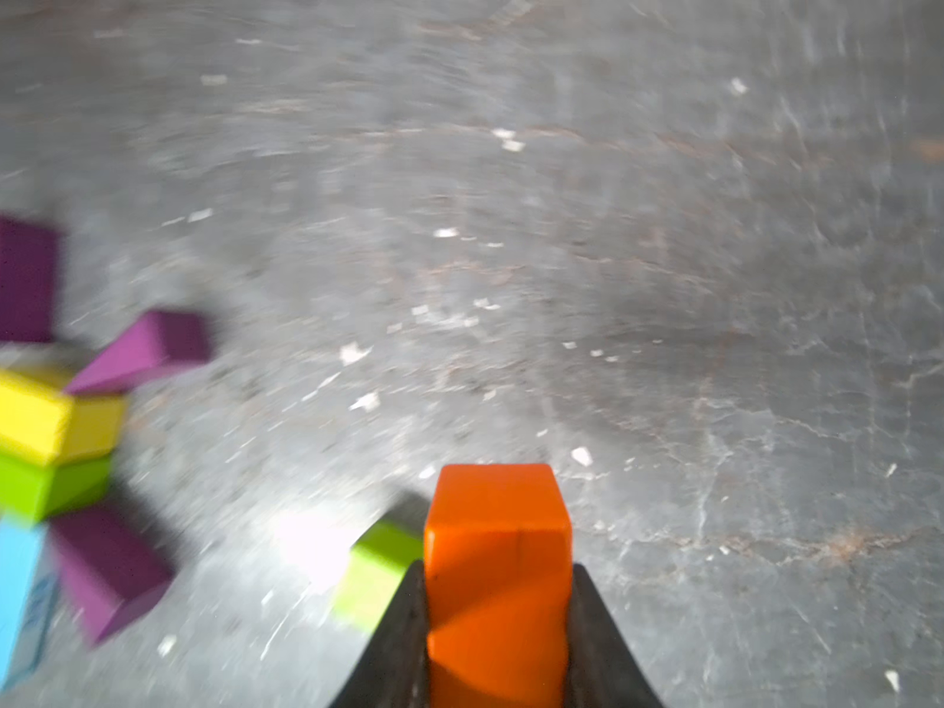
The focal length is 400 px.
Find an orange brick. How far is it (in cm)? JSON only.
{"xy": [499, 527], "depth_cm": 7.9}
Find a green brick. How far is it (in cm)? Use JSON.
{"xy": [385, 549], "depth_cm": 18.2}
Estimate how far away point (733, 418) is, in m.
0.185
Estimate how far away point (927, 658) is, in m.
0.175
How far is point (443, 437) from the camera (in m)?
0.201
